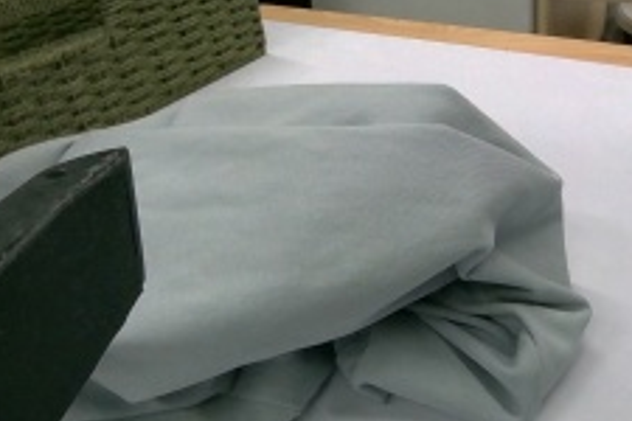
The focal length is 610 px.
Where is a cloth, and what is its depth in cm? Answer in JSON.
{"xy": [352, 234], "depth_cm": 19.2}
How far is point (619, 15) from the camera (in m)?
1.905
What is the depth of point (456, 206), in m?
0.200
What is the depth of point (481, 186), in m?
0.206
